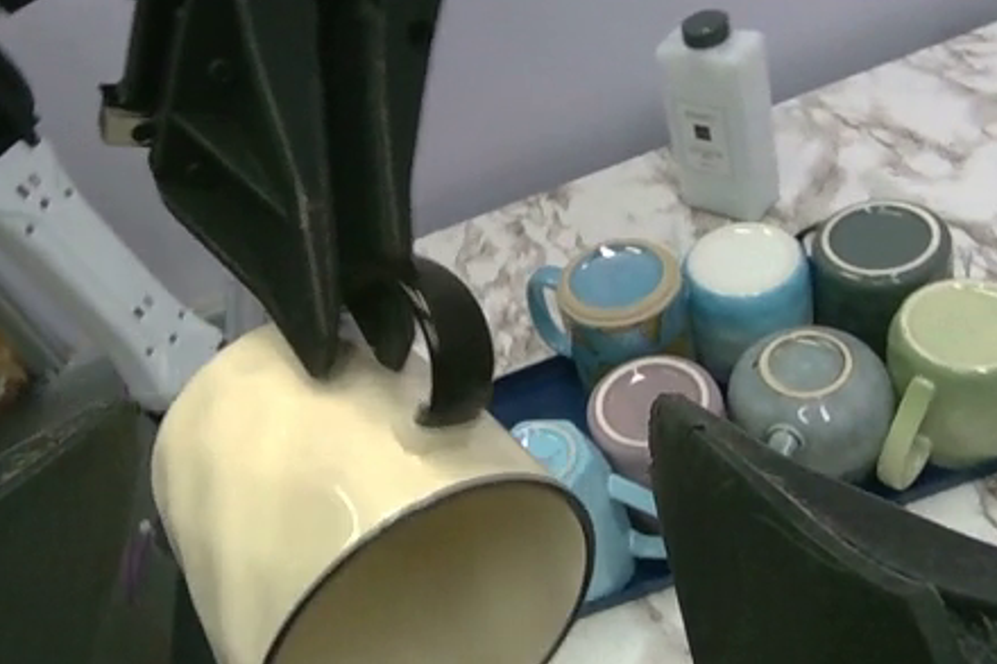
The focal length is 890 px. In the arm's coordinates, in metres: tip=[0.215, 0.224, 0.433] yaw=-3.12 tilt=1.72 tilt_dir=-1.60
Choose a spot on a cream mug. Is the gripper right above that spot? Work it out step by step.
Cream mug: at (388, 569)
Going straight down, the gripper lands: below the picture
Error right in the picture ≈ -0.034 m
Error up in the picture ≈ 0.034 m
Picture right, in the arm's axes = (cos(yaw), sin(yaw)) = (cos(-3.12), sin(-3.12)) = (-1.000, -0.022)
Picture up, in the arm's axes = (-sin(yaw), cos(yaw)) = (0.022, -1.000)
Move = error right * picture right + error up * picture up = -0.034 * (-1.000, -0.022) + 0.034 * (0.022, -1.000) = (0.035, -0.033) m
New position = tip + move = (0.215, 0.224) + (0.035, -0.033) = (0.250, 0.191) m
Distance to move = sqrt(0.035^2 + (-0.033)^2) = 0.048 m
Lined up (within 0.02 m)? 0.048 >= 0.02, so no
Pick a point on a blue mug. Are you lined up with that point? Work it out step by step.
Blue mug: at (565, 452)
Going straight down, the gripper lands: below the picture
Error right in the picture ≈ -0.005 m
Error up in the picture ≈ 0.231 m
Picture right, in the arm's axes = (cos(yaw), sin(yaw)) = (cos(-3.12), sin(-3.12)) = (-1.000, -0.022)
Picture up, in the arm's axes = (-sin(yaw), cos(yaw)) = (0.022, -1.000)
Move = error right * picture right + error up * picture up = -0.005 * (-1.000, -0.022) + 0.231 * (0.022, -1.000) = (0.010, -0.231) m
New position = tip + move = (0.215, 0.224) + (0.010, -0.231) = (0.225, -0.007) m
Distance to move = sqrt(0.010^2 + (-0.231)^2) = 0.231 m
Lined up (within 0.02 m)? 0.231 >= 0.02, so no
